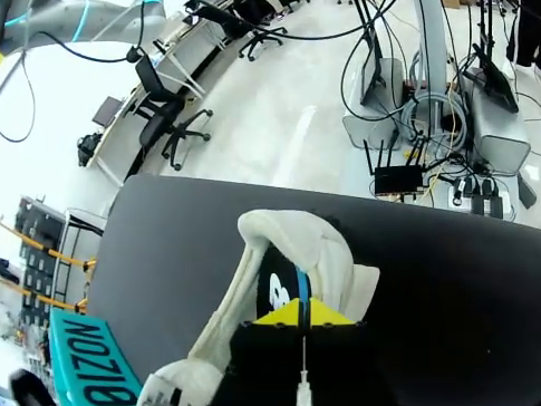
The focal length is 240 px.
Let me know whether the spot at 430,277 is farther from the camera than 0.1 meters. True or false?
True.
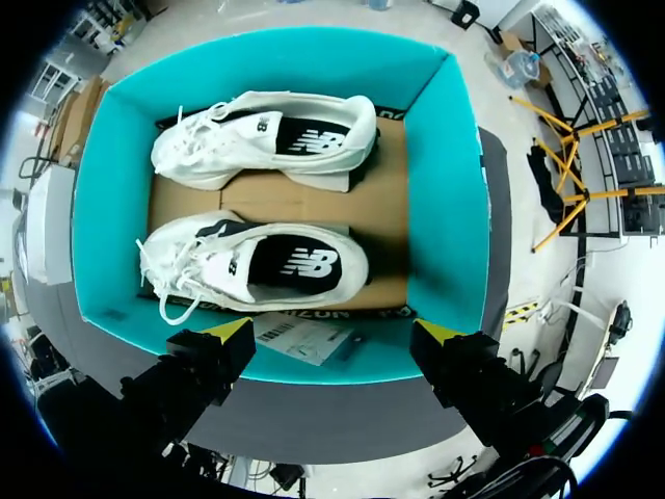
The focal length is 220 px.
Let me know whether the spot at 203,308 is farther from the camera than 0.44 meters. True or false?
False.
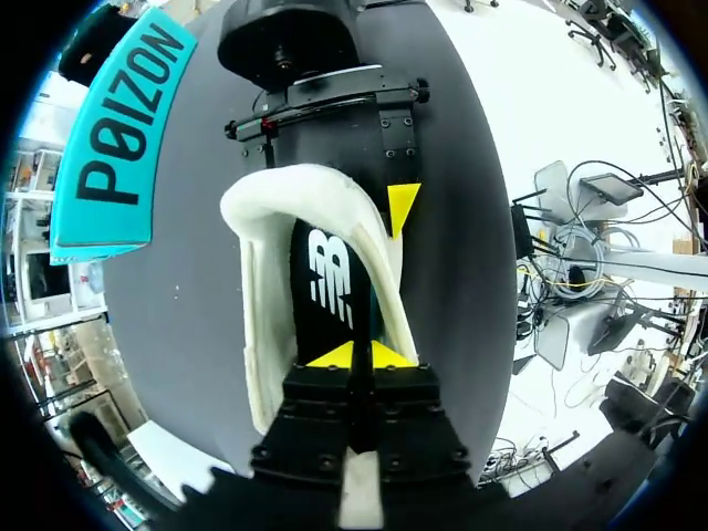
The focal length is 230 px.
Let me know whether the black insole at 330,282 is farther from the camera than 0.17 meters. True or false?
False.
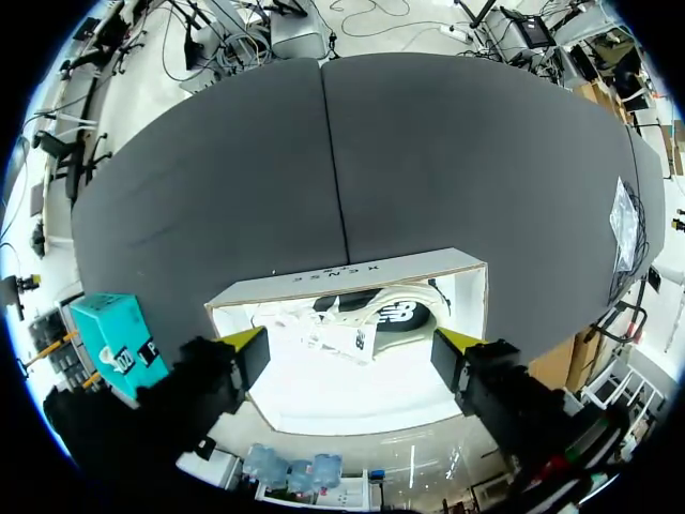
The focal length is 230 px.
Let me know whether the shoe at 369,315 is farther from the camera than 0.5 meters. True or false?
False.
